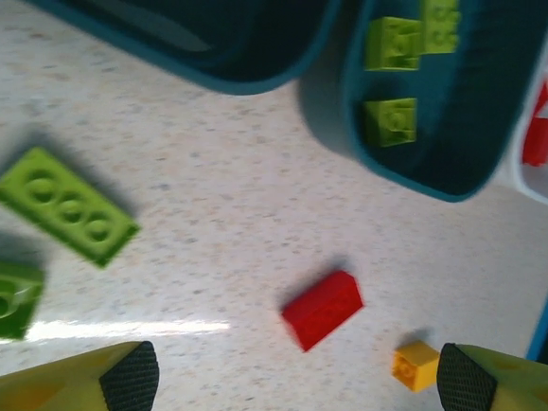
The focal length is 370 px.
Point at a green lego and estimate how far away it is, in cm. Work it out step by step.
Pixel: (39, 188)
Endpoints: (47, 232), (86, 184)
Size in the image = sqrt((86 - 47)^2 + (232 - 184)^2) = 62 px
Real size: about 3.1 cm
Depth = focal length * real size / size in the image = 370 * 3.1 / 62 = 18.5 cm
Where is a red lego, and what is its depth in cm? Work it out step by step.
Pixel: (333, 300)
Endpoints: (293, 330), (357, 285)
Size in the image = sqrt((357 - 293)^2 + (330 - 285)^2) = 78 px
Real size: about 6.2 cm
Depth = focal length * real size / size in the image = 370 * 6.2 / 78 = 29.4 cm
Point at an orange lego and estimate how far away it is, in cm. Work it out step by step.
Pixel: (415, 360)
Endpoints: (411, 390), (418, 341)
Size in the image = sqrt((418 - 411)^2 + (390 - 341)^2) = 49 px
Real size: about 5.0 cm
Depth = focal length * real size / size in the image = 370 * 5.0 / 49 = 37.8 cm
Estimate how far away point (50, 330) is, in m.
0.205
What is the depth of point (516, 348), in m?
0.538
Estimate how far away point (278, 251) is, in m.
0.272
